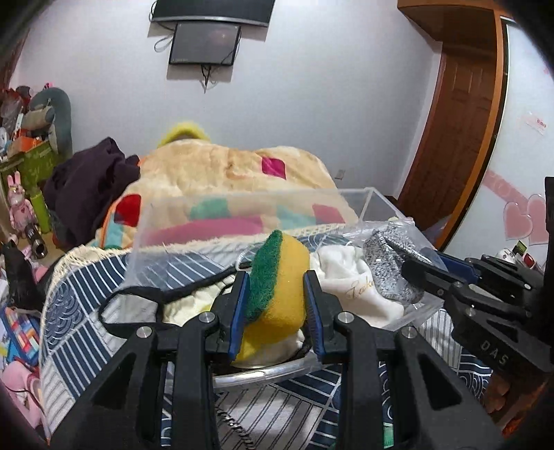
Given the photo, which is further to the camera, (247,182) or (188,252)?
(247,182)

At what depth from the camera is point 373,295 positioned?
128 millimetres

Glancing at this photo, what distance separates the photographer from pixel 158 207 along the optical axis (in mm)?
177

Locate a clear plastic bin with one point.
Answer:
(222, 208)

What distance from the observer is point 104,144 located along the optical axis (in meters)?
0.483

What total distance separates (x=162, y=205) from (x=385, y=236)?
197 mm

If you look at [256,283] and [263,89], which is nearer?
[256,283]

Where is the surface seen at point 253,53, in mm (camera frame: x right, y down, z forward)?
(-155, -1090, 1037)

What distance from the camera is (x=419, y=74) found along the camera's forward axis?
1.369 m

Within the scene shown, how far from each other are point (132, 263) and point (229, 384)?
0.324 feet

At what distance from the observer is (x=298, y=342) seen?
0.142 meters

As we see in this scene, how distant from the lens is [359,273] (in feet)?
0.479

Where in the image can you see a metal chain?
[235, 426]

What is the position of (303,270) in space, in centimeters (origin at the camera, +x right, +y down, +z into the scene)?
(1.6, 2.8, 12.8)

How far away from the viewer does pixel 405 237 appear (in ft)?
0.513

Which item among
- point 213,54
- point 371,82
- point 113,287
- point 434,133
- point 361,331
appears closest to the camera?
point 361,331

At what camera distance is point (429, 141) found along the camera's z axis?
1655 millimetres

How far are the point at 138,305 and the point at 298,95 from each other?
155.3cm

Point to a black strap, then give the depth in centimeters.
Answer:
[139,294], 10.5 centimeters

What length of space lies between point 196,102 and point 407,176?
2181mm
